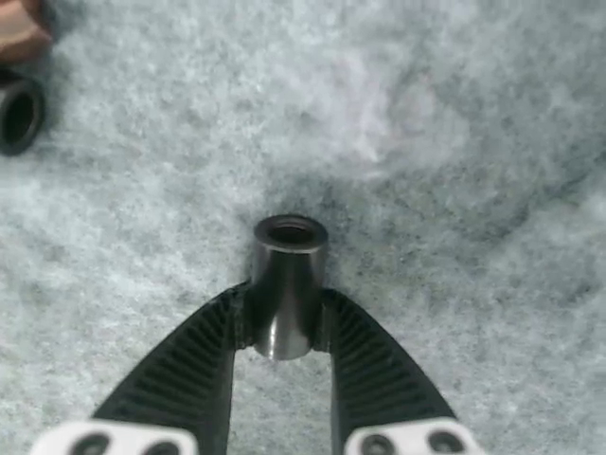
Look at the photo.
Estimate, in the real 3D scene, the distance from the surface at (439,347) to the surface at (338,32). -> 3.5 inches
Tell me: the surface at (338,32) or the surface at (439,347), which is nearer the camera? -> The surface at (338,32)
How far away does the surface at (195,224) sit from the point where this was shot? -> 4.4 inches
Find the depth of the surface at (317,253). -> 3.9 inches
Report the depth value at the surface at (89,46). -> 3.7 inches
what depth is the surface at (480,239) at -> 4.4 inches
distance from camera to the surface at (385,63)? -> 3.7 inches
